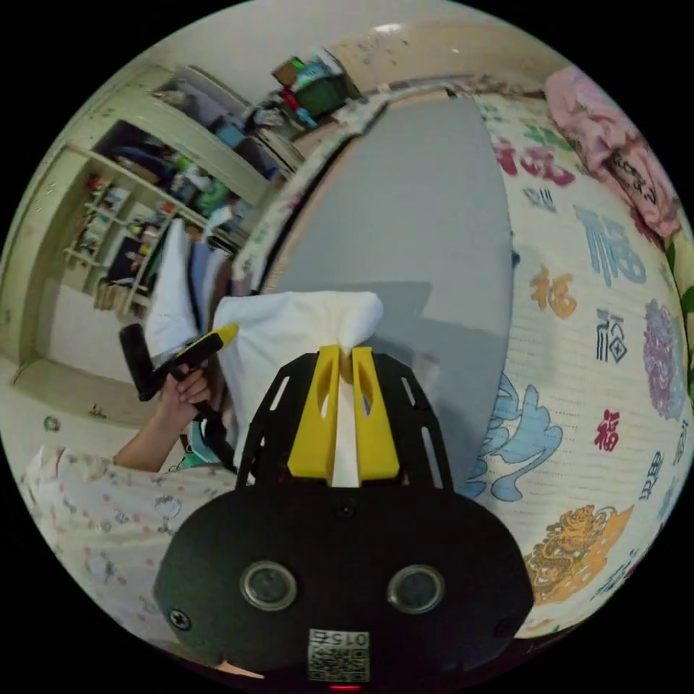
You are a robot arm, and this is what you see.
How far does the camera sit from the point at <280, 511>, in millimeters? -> 43 millimeters
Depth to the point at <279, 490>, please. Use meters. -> 0.049 meters
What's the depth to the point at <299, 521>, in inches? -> 1.6 inches
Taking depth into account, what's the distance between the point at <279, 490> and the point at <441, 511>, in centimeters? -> 4.6 centimeters
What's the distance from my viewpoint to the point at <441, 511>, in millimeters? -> 43 millimeters
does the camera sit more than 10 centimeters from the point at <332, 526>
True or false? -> False
